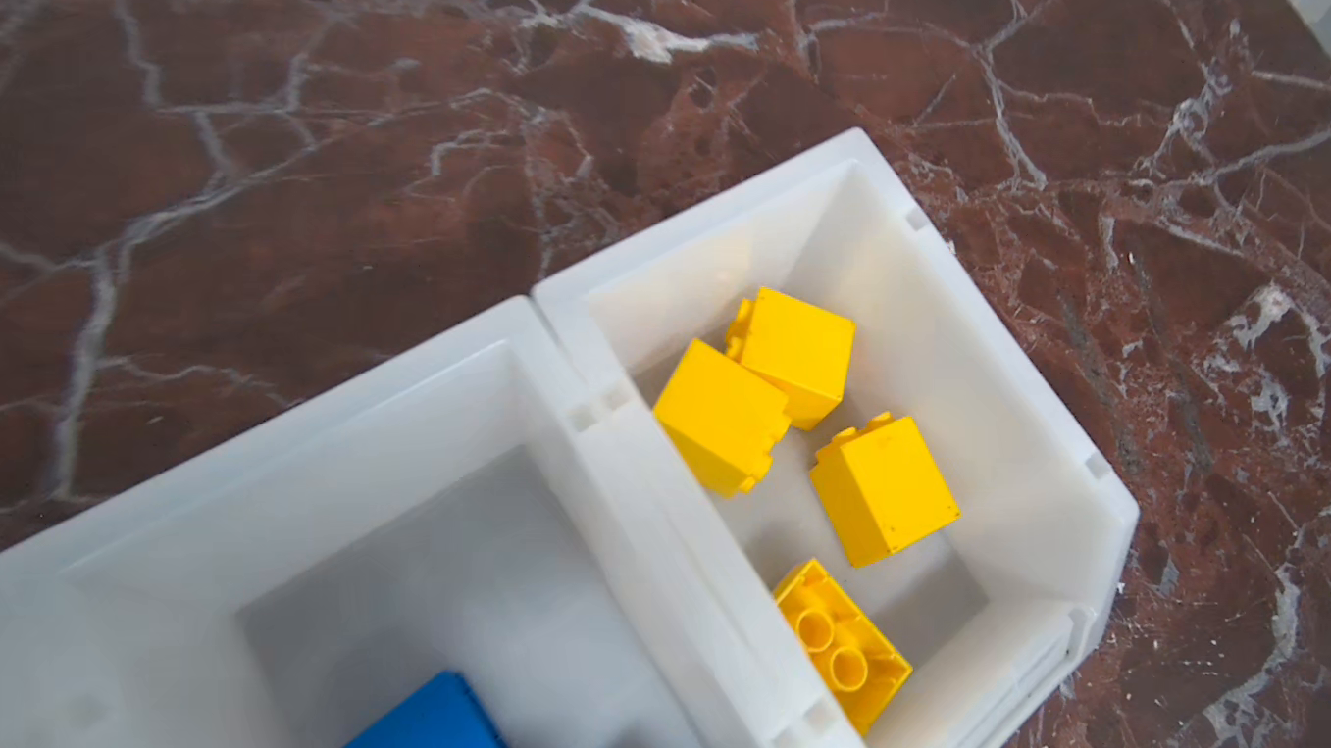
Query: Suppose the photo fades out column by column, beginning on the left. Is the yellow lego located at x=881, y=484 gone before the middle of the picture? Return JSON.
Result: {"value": "no"}
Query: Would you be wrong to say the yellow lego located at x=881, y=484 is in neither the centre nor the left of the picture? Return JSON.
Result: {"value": "no"}
